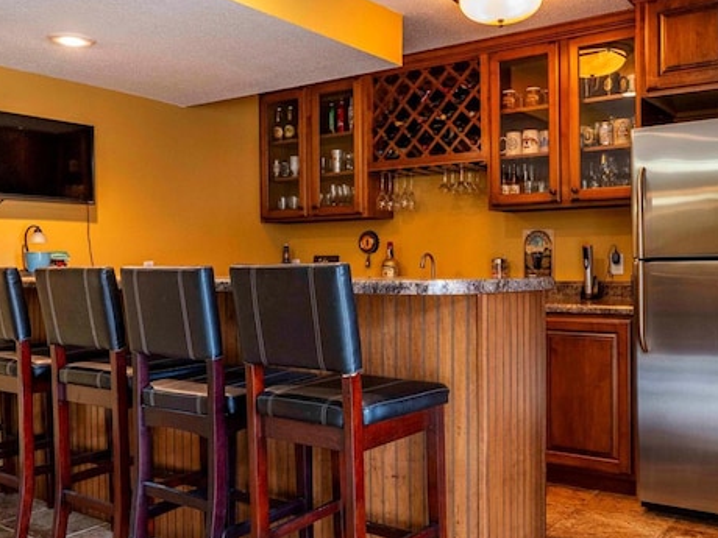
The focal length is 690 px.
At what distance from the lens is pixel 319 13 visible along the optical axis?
3.04m

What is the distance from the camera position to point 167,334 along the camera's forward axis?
2.06 metres

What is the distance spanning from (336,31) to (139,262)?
6.64ft

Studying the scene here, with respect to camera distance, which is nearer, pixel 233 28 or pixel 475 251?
pixel 233 28

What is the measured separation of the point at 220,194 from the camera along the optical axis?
195 inches

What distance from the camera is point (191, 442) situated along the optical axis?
2.70 meters

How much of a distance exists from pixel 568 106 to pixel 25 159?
9.46 ft

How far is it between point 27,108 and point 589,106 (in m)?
3.00

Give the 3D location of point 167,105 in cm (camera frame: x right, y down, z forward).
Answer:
(-125, -107, 456)

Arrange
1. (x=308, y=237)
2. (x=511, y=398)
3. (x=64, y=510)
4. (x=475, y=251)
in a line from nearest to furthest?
(x=511, y=398)
(x=64, y=510)
(x=475, y=251)
(x=308, y=237)

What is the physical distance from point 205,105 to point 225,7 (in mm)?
2244

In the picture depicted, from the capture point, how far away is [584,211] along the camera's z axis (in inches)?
153

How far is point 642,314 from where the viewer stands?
2988 millimetres

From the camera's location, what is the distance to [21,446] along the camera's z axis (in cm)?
268

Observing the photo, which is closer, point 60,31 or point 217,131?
point 60,31

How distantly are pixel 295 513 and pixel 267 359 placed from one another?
0.72m

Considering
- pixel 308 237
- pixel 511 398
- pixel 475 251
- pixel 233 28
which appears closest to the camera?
pixel 511 398

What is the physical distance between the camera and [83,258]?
4014mm

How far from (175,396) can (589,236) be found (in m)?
2.62

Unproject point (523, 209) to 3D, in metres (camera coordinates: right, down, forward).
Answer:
(0.94, -0.34, 3.92)

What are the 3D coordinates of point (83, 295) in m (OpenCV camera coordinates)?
(-0.93, 0.09, 2.35)

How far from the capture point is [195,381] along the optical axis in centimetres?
224

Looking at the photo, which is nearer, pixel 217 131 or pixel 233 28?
pixel 233 28
